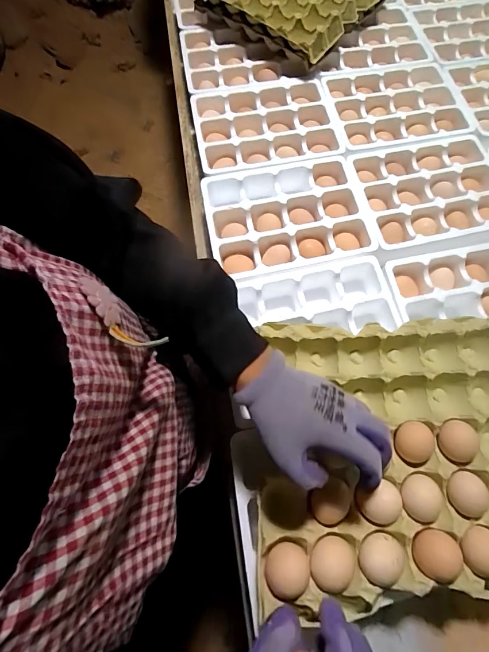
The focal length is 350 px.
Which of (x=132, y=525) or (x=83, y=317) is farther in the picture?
(x=132, y=525)

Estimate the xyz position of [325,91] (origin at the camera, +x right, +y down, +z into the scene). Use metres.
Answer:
(0.157, -0.452, 0.595)

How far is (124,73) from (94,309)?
2.36 m

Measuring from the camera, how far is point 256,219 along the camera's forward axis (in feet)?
1.80

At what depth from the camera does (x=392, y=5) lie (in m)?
0.64

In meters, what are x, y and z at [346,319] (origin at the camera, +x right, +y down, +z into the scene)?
(0.145, -0.015, 0.480)

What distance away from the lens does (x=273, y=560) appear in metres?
0.38

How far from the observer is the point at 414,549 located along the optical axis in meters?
0.38

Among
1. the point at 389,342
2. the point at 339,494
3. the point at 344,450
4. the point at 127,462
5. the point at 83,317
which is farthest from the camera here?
the point at 389,342

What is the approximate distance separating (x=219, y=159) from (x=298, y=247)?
0.22m

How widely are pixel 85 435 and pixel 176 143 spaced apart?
198.4cm

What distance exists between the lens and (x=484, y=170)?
1.699 feet

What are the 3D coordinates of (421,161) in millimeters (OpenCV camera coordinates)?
(319, -297, 558)

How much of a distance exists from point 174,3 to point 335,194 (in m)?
0.64

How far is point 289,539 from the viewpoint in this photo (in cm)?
38.8

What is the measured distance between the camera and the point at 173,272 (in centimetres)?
31.6

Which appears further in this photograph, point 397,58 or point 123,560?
point 397,58

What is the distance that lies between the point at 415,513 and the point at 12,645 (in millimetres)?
336

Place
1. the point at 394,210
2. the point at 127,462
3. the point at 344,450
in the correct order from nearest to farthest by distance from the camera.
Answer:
the point at 127,462
the point at 344,450
the point at 394,210

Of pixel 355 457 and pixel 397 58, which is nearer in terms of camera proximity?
pixel 355 457

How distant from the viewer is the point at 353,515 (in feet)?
1.29

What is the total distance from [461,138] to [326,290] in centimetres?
37.1

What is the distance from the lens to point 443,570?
36.5 centimetres
